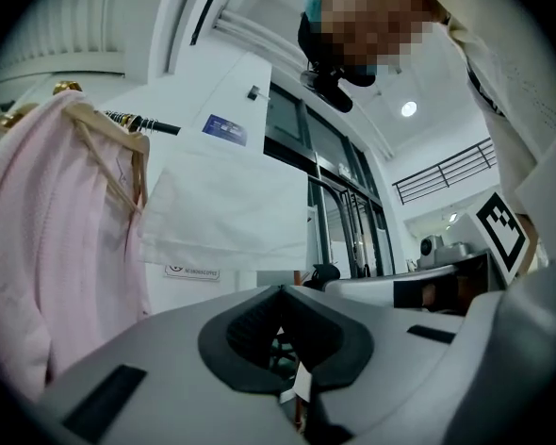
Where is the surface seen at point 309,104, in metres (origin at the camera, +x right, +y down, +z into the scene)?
(0.718, -2.682, 2.612)

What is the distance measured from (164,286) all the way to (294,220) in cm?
60.1

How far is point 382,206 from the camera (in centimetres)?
331.0

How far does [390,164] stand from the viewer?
4.283 m

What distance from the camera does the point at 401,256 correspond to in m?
2.791

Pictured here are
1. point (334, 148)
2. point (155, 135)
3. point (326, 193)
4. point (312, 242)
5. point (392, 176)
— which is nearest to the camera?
point (155, 135)

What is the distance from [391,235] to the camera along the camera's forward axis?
120.84 inches

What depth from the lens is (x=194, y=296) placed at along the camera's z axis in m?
0.543

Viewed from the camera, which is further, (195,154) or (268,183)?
(268,183)

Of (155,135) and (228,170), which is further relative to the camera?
(155,135)

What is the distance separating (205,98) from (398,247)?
4390 millimetres

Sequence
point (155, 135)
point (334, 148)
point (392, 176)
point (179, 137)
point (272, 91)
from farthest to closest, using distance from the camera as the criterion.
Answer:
1. point (392, 176)
2. point (334, 148)
3. point (272, 91)
4. point (155, 135)
5. point (179, 137)

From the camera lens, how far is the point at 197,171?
0.964ft

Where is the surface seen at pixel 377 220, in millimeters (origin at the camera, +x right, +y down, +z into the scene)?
(2574, -41, 3260)

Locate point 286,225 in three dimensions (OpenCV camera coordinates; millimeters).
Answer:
(24, 9, 388)

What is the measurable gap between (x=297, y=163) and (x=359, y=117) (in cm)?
313.5

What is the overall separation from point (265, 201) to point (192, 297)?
54.3 cm

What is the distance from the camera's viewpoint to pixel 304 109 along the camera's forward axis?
235.1 cm

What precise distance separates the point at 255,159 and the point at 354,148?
4690 mm

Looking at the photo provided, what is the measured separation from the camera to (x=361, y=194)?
261.2cm

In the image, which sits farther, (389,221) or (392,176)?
(392,176)

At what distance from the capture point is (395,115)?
117.32 inches

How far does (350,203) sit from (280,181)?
6.973 ft
